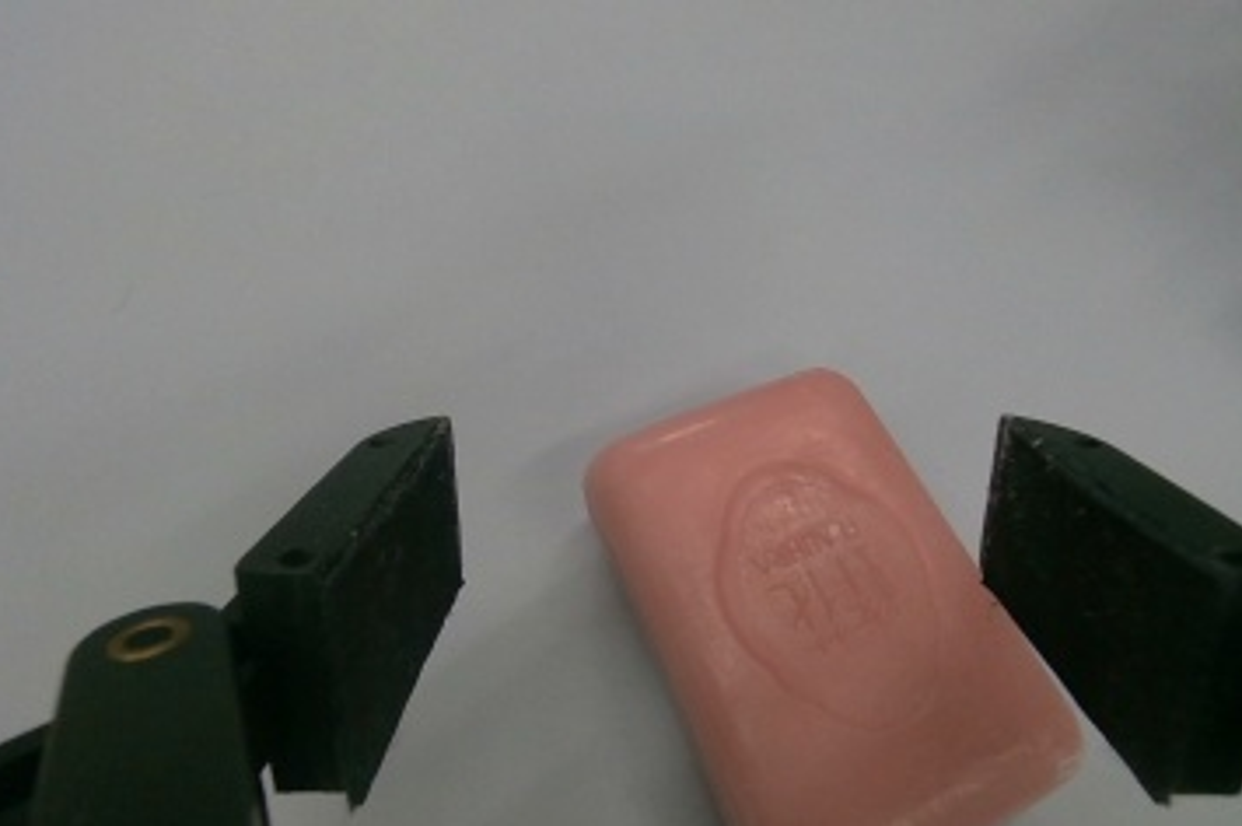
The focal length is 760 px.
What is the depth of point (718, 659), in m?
0.111
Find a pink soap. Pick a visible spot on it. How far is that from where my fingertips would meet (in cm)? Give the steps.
Where the fingertips would meet: pixel (705, 470), depth ≈ 11.4 cm
Pink soap: pixel (879, 719), depth ≈ 10.6 cm
Forward = object depth - fingertip depth = 10.6 - 11.4 = -0.8 cm
Right of the fingertips ≈ 2.4 cm
Down from the fingertips ≈ 3.5 cm
Distance = sqrt(forward^2 + right^2 + down^2) = sqrt((-0.8)^2 + 2.4^2 + 3.5^2) = 4.3 cm
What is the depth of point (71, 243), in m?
0.180
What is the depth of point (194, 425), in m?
0.158
